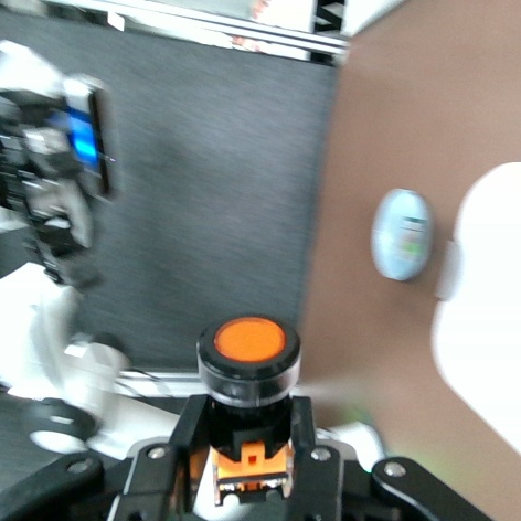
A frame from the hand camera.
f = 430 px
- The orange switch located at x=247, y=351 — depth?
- 5.4 inches
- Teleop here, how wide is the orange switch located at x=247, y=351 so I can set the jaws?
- 0.9 inches
